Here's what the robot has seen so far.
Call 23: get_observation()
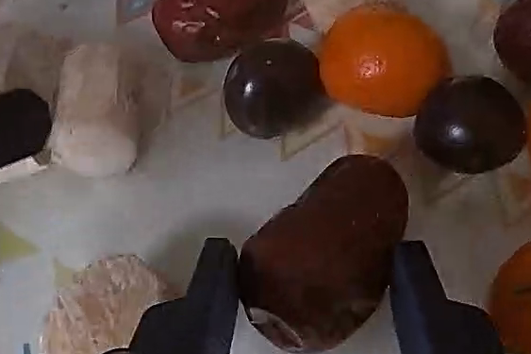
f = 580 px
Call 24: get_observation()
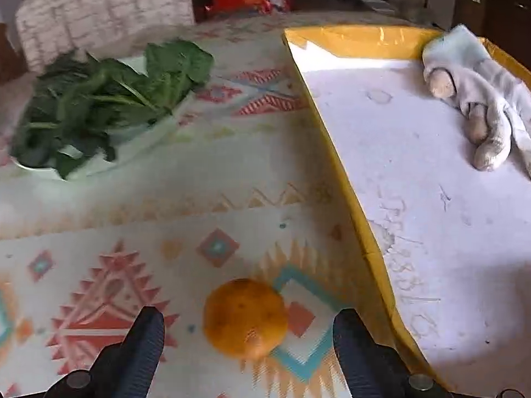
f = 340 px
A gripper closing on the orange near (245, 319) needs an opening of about 3.4 centimetres.
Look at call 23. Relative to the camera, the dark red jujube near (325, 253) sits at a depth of 11.1 centimetres.
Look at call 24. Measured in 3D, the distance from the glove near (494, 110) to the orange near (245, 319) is 22.6 centimetres.
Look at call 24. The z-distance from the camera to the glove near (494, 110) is 18.6 centimetres.
